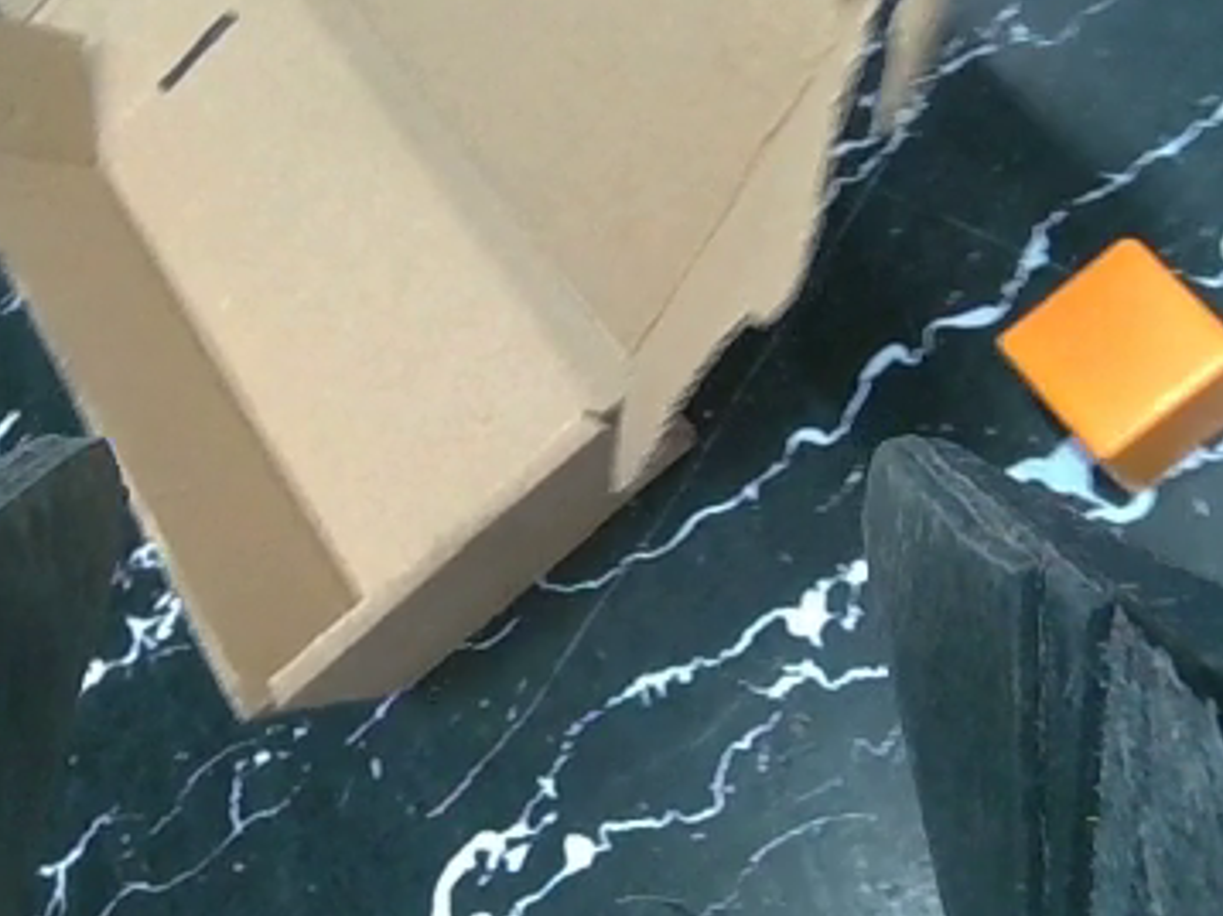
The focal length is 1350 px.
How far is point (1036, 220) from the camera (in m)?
0.267
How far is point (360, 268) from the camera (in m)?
0.353
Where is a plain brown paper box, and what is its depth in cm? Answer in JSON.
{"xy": [391, 121], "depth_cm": 36.0}
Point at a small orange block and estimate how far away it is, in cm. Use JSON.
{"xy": [1125, 353], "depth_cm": 22.1}
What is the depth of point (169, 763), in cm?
34.6
